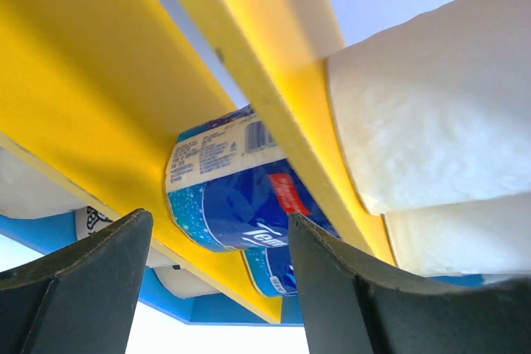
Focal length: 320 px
[request] Relative to the gripper in the camera image, which side does the plain white paper towel roll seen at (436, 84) leave unoccupied, left or right?
[reply] left
[request] If the image were rotated a full 360 degrees, which side would the plain white paper towel roll be on, right or left?
[reply] right
[request] If the image is split into two equal columns numbered 0 and 1 from the left, which holds the yellow board seen at (77, 79), column 0 or column 1?
[reply] column 0
